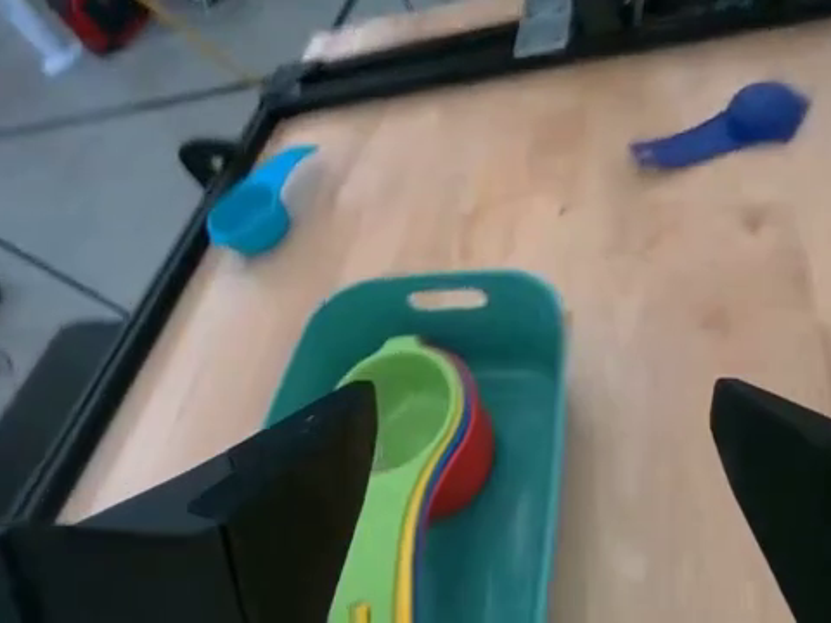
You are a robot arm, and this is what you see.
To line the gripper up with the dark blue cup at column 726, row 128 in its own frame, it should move 156 mm to the right and 46 mm up.
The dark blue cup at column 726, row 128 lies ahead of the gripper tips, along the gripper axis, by 332 mm.
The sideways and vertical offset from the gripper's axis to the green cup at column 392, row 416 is 68 mm to the left and 101 mm down.
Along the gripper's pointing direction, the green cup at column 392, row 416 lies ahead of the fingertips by 174 mm.
